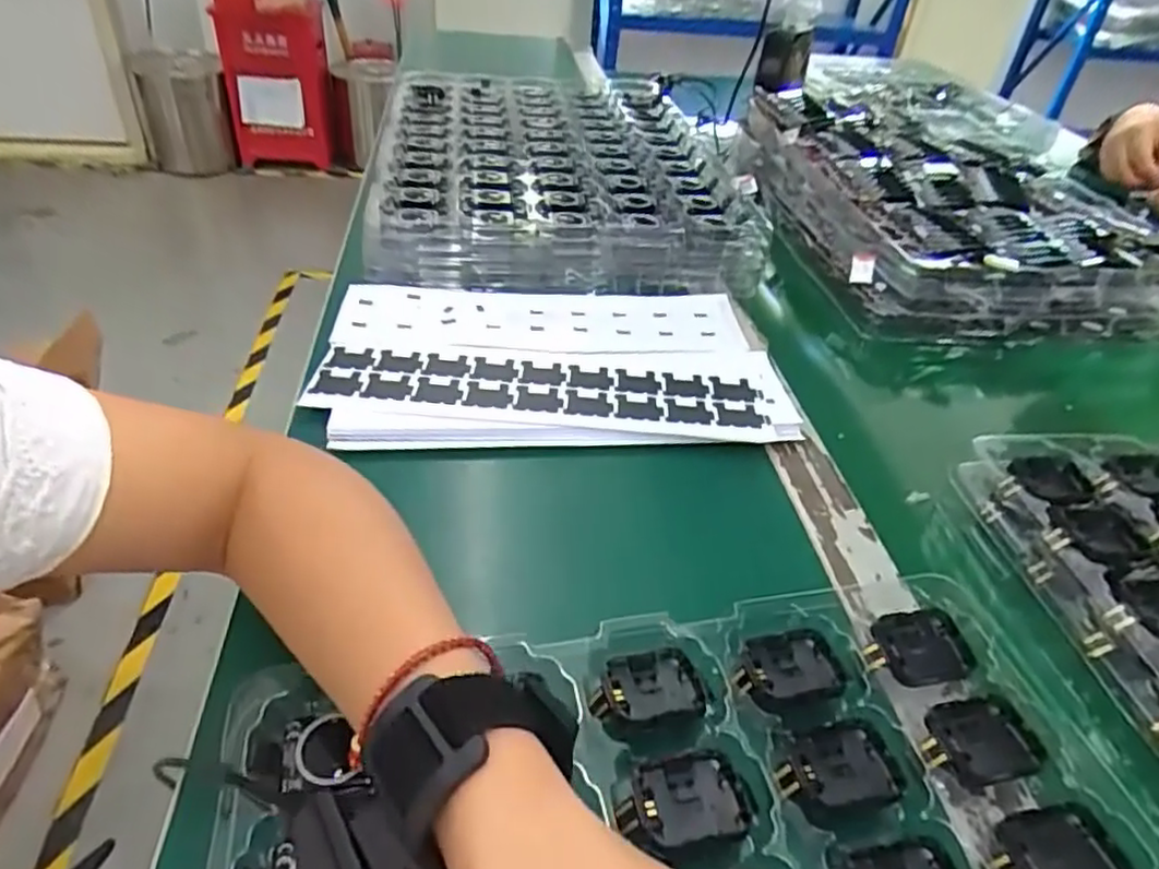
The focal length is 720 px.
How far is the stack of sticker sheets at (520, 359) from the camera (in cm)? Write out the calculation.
Edge pixels: (298, 399), (792, 399)
Real size ≈ 35.6 cm
Apparent size = 792 - 298 = 494 px
Distance from the camera = focal length · real size / apparent size = 720 · 35.6 / 494 = 51.9 cm
